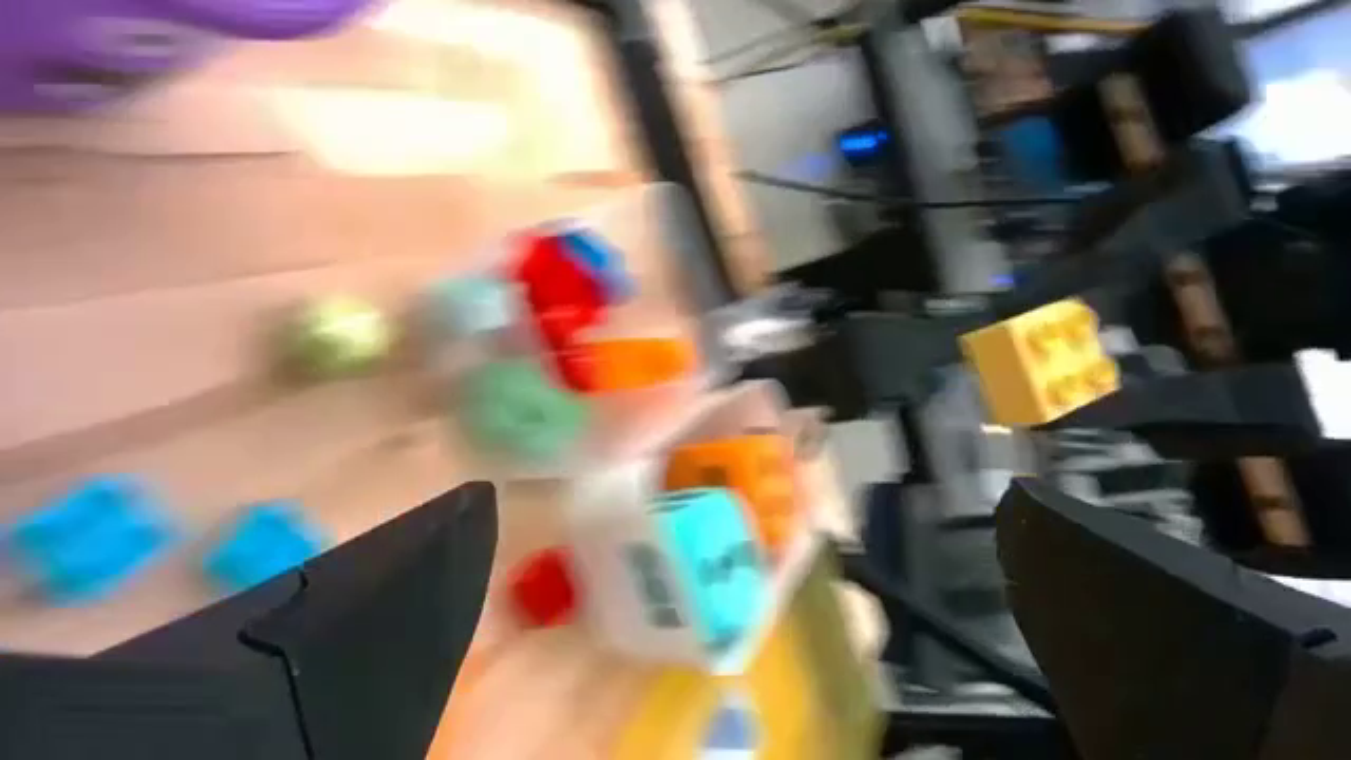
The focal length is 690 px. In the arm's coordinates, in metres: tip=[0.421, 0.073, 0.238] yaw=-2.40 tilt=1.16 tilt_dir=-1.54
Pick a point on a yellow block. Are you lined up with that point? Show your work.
Yellow block: at (1039, 359)
Where the gripper would land if lowered vertically: (120, 605)
Offset right in the image ≈ 0.105 m
Offset up in the image ≈ 0.058 m
Image right, in the arm's axes = (cos(yaw), sin(yaw)) = (cos(-2.40), sin(-2.40)) = (-0.737, -0.675)
Image up, in the arm's axes = (-sin(yaw), cos(yaw)) = (0.675, -0.737)
Move = offset right × image right + offset up × image up = 0.105 × (-0.737, -0.675) + 0.058 × (0.675, -0.737) = (-0.038, -0.114) m
New position = tip + move = (0.421, 0.073) + (-0.038, -0.114) = (0.383, -0.041) m
Distance to move = √((-0.038)² + (-0.114)²) = 0.120 m
Lined up (within 0.02 m)? 0.120 ≥ 0.02, so no
